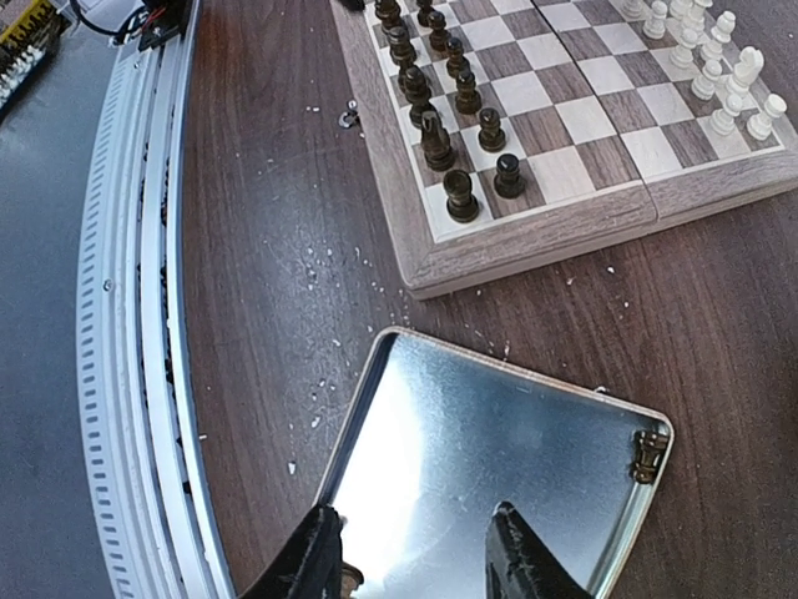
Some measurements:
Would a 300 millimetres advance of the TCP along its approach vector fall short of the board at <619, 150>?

No

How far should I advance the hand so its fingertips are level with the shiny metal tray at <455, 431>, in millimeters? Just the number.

106

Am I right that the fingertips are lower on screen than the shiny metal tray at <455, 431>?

Yes

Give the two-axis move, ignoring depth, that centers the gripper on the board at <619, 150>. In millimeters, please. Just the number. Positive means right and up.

[118, 79]

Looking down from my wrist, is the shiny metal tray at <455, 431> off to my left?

No

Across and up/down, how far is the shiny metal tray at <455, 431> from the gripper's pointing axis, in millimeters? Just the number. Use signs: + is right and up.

[25, -64]

